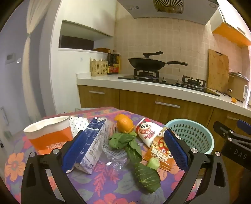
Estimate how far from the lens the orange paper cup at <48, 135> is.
4.9 in
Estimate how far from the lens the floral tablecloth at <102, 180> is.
5.6 in
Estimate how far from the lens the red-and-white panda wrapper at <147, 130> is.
9.8 in
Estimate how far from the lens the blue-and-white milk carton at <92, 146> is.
6.6 in
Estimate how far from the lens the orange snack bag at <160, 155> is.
7.4 in
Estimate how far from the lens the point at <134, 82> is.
20.9 in
